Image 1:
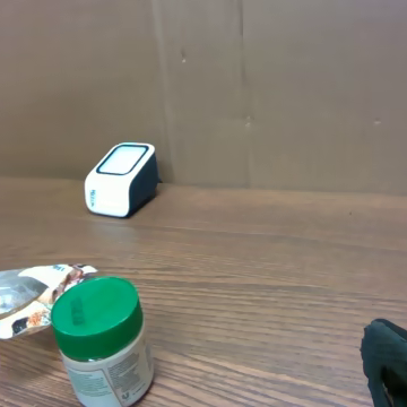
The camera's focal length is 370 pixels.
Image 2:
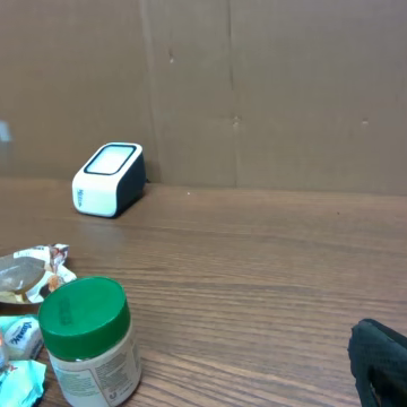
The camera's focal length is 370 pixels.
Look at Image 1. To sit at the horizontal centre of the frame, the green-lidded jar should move right.
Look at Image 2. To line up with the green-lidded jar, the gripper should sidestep left.
